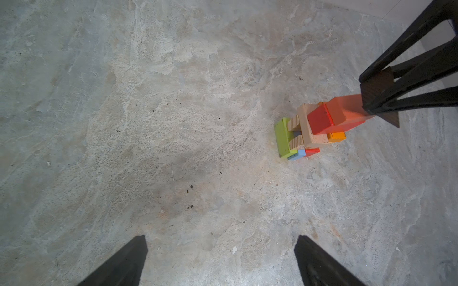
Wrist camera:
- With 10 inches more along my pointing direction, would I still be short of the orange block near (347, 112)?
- No
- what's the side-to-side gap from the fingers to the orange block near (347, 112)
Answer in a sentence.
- The sideways correction needed to align the end effector with the orange block near (347, 112) is 14.9 centimeters right.
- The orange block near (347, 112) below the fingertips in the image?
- No.
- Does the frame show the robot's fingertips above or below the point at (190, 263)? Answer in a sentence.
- In the frame, the robot's fingertips are above the point at (190, 263).
